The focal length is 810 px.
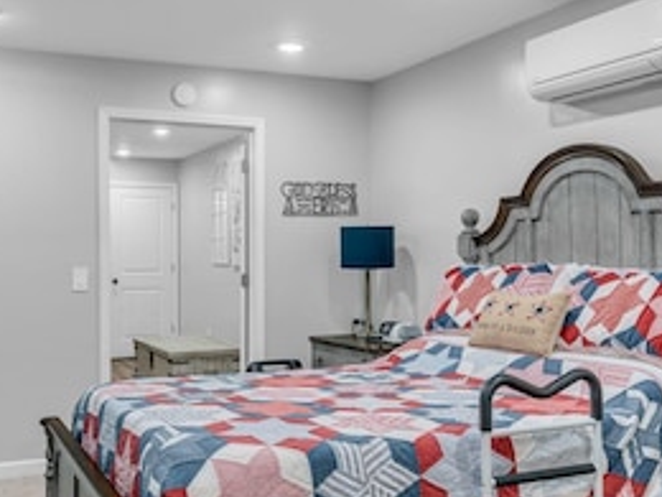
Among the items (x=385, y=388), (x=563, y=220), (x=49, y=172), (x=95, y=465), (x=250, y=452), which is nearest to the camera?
(x=250, y=452)

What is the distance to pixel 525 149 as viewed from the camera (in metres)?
4.11

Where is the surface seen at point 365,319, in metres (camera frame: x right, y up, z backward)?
(0.20, -0.44, -5.01)

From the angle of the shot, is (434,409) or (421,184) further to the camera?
(421,184)

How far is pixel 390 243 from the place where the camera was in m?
4.78

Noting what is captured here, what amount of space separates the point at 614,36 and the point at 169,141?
4.78 m

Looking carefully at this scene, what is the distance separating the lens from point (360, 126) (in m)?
5.35

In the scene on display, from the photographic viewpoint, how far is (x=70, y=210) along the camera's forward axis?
446cm

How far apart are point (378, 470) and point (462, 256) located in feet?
7.39

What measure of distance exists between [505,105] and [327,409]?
2.22 m

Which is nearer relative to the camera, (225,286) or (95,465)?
(95,465)

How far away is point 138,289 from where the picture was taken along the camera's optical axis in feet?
28.3

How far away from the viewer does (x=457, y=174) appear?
4.59m

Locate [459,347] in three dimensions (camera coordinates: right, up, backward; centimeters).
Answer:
(53, -42, -344)

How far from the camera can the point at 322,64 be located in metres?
4.89

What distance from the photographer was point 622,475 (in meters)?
2.58

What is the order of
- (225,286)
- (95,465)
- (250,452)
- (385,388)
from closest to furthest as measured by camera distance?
1. (250,452)
2. (95,465)
3. (385,388)
4. (225,286)

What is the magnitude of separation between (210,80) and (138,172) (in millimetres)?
4059

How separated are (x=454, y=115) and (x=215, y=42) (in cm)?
139

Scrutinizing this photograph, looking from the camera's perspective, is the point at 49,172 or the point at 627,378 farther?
the point at 49,172

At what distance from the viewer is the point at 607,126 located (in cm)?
366

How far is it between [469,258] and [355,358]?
2.63 feet

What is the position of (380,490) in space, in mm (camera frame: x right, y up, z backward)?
(129, -653, -2171)
